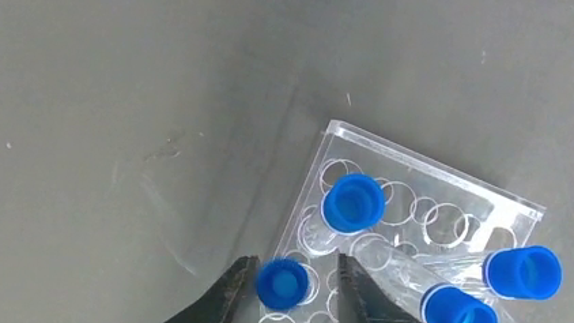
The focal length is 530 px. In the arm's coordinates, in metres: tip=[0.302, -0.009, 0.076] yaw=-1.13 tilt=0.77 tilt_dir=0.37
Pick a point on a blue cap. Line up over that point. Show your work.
Blue cap: pixel (522, 273)
Where the gripper would land: (296, 271)
Error right in the image ≈ 0.051 m
Error up in the image ≈ 0.005 m
Image right, in the arm's axes = (cos(yaw), sin(yaw)) = (cos(-1.13), sin(-1.13)) = (0.427, -0.904)
Image up, in the arm's axes = (-sin(yaw), cos(yaw)) = (0.904, 0.427)
Move = error right · image right + error up · image up = 0.051 · (0.427, -0.904) + 0.005 · (0.904, 0.427) = (0.026, -0.044) m
New position = tip + move = (0.302, -0.009) + (0.026, -0.044) = (0.328, -0.053) m
Length of the move = √(0.026² + (-0.044)²) = 0.051 m
Lined up already (within 0.02 m)? 0.051 ≥ 0.02, so no
